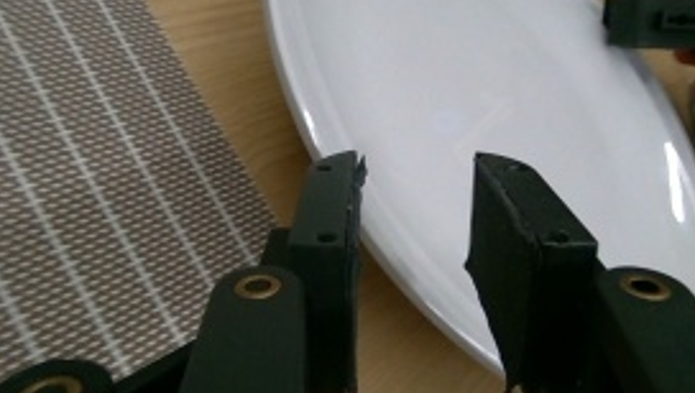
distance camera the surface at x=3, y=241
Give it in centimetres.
11.8 centimetres.
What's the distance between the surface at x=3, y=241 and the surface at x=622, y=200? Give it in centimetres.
20.1 centimetres.
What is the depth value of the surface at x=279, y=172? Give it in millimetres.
162 millimetres.
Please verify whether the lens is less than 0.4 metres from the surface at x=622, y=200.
Yes.
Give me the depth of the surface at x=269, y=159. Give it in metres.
0.162 metres.
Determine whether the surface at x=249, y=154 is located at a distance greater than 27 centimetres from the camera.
No.
